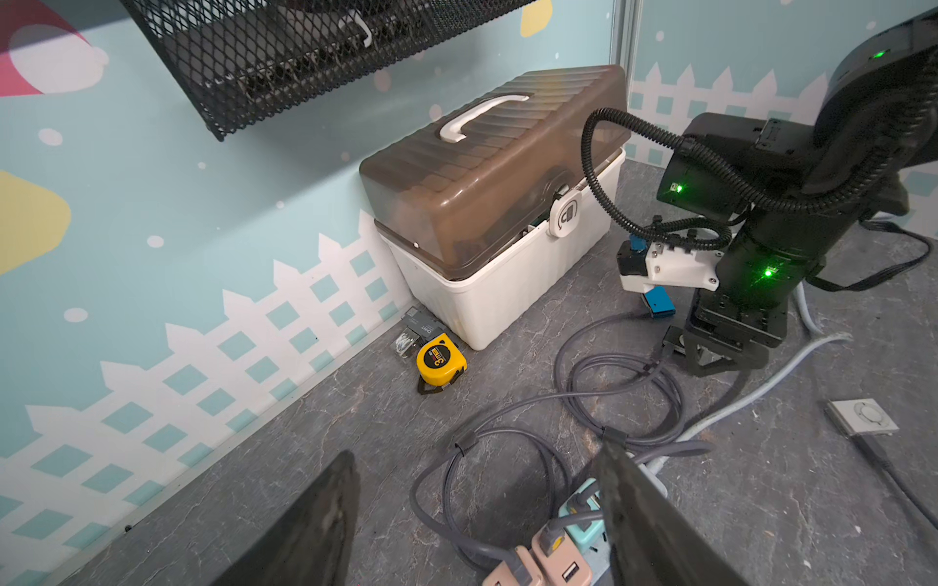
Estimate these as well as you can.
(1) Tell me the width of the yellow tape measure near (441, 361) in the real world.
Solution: 5.7 cm
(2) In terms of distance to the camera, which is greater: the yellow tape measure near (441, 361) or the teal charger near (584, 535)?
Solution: The yellow tape measure
